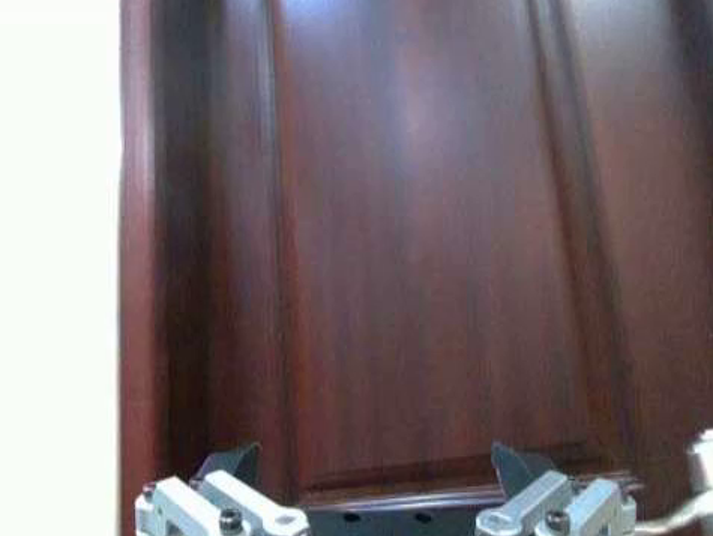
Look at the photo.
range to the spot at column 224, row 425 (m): 0.72
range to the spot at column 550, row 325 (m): 0.55
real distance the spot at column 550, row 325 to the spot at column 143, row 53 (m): 0.66
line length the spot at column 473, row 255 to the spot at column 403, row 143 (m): 0.16
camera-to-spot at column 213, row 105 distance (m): 0.84
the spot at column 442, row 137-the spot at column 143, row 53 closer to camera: spot at column 442, row 137
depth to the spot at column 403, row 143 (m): 0.67
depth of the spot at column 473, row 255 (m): 0.60
